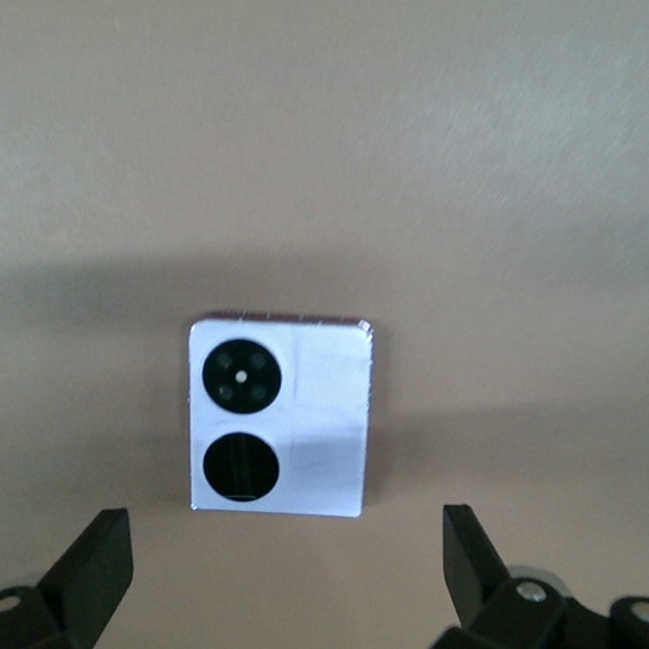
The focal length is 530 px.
Edge to edge, the phone spans 73 mm.
In this image, the depth of the phone is roughly 212 mm.
